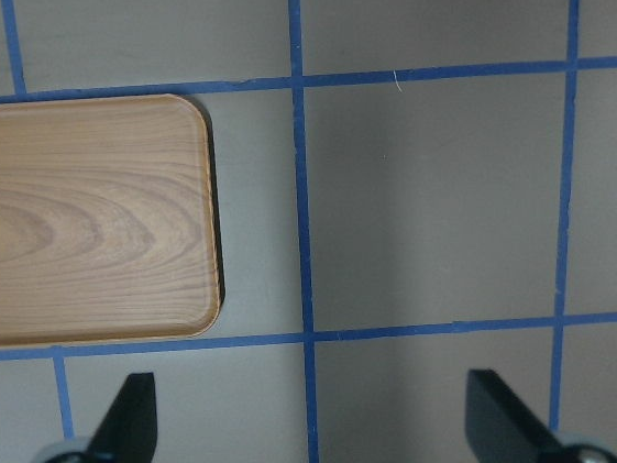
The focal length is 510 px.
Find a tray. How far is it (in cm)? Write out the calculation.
Pixel: (65, 227)
Edges: (55, 101), (68, 341)
Size in the image = √((68 − 55)² + (341 − 101)²) = 240 px
Real size ≈ 22.5 cm
Depth = focal length × real size ÷ size in the image = 510 × 22.5 ÷ 240 = 47.8 cm
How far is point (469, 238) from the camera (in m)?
0.472
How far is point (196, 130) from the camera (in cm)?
44.8
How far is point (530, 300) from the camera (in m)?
0.484
